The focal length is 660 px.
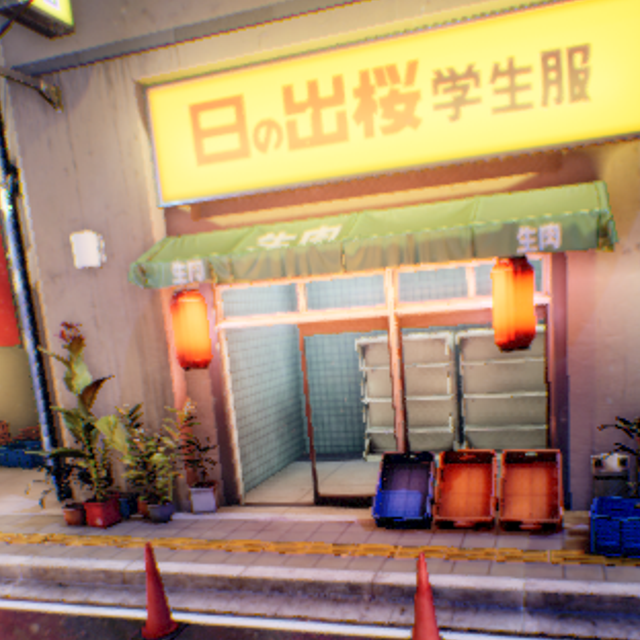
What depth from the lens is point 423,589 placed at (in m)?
4.73

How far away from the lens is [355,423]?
11.3 metres

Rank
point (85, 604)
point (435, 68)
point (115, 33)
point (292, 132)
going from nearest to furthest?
point (85, 604) < point (435, 68) < point (292, 132) < point (115, 33)

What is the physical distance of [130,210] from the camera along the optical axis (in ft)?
28.5

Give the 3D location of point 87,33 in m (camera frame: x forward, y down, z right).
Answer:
(8.74, -3.31, -2.76)

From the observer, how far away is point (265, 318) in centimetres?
849

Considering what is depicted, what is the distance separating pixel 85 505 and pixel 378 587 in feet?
15.0

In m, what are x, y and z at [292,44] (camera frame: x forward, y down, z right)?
(7.88, -2.92, -0.28)

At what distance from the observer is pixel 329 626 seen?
5395 millimetres

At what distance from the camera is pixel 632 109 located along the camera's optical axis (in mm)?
6840

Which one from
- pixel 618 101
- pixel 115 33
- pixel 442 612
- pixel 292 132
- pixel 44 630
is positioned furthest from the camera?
pixel 115 33

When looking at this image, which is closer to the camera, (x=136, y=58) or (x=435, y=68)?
(x=435, y=68)

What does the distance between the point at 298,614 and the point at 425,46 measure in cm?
596

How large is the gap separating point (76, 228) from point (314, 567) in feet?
17.8

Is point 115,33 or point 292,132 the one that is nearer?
point 292,132

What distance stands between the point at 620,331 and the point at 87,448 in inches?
276

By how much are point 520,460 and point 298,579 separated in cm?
299

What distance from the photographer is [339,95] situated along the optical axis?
784cm

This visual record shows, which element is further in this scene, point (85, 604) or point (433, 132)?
point (433, 132)

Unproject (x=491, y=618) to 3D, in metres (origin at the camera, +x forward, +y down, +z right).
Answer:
(5.23, 2.57, 1.48)

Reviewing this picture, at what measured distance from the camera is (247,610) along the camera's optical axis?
586 cm

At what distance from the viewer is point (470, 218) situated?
22.2 feet

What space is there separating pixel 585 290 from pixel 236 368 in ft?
15.6
